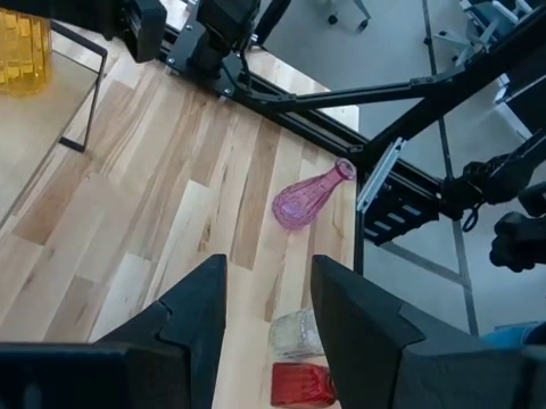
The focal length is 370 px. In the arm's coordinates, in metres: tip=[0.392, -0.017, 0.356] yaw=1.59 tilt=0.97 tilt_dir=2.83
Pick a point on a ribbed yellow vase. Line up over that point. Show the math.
Ribbed yellow vase: at (6, 34)
Going straight down, the gripper lands at: (104, 387)
Gap right in the image ≈ -0.148 m
Gap up in the image ≈ 0.230 m
Image right, in the arm's axes = (cos(yaw), sin(yaw)) = (cos(1.59), sin(1.59)) = (-0.019, 1.000)
Image up, in the arm's axes = (-sin(yaw), cos(yaw)) = (-1.000, -0.019)
Move = gap right × image right + gap up × image up = -0.148 × (-0.019, 1.000) + 0.230 × (-1.000, -0.019) = (-0.227, -0.152) m
Target = tip + move = (0.392, -0.017) + (-0.227, -0.152) = (0.165, -0.169) m
Distance to move = √((-0.227)² + (-0.152)²) = 0.273 m
Already lined up (within 0.02 m)? 0.273 ≥ 0.02, so no
